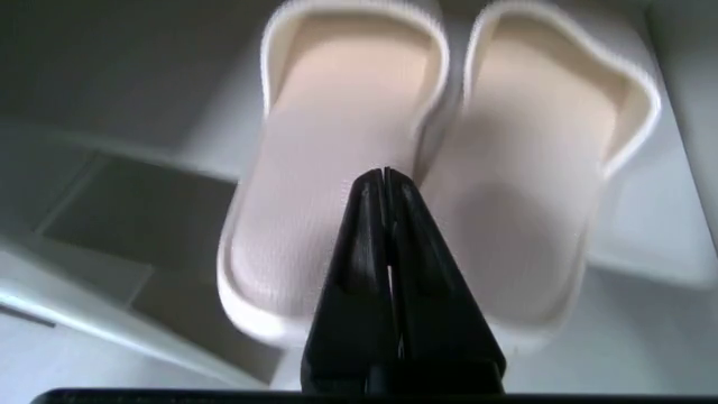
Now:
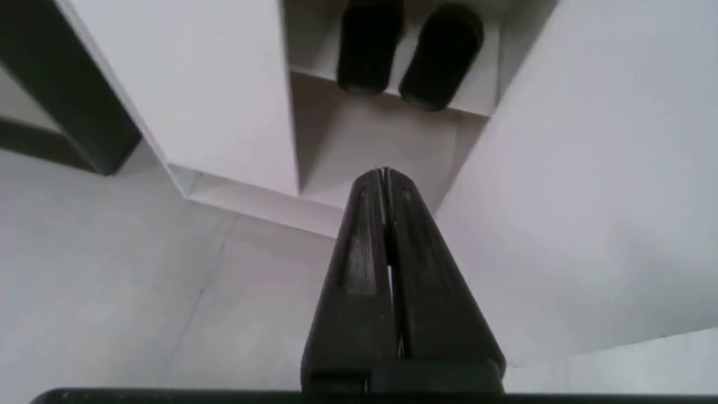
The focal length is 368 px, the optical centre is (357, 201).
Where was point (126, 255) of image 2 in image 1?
out of view
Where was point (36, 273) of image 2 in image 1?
out of view
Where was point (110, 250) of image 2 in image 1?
out of view
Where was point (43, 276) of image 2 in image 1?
out of view
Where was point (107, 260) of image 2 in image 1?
out of view
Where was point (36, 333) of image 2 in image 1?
out of view
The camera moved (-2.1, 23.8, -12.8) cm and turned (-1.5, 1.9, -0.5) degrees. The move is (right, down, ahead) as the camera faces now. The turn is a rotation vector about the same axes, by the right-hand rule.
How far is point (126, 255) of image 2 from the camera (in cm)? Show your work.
In image 1: out of view, so can't triangulate
Depth ≈ 76.9 cm
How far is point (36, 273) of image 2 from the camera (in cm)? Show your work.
In image 1: out of view, so can't triangulate
Depth ≈ 74.3 cm
